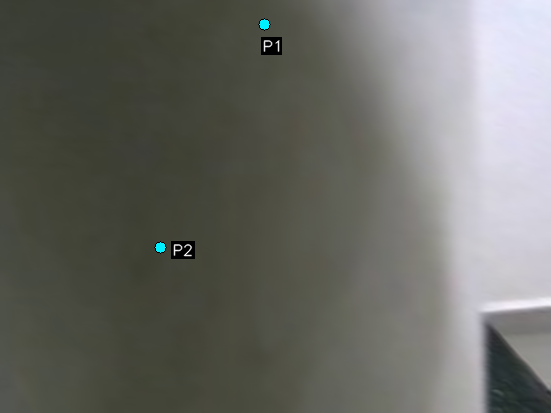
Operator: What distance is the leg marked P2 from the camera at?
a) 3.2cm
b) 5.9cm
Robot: b
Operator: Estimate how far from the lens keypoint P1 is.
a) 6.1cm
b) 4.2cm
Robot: a
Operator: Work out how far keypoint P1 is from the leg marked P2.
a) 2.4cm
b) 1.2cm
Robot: a
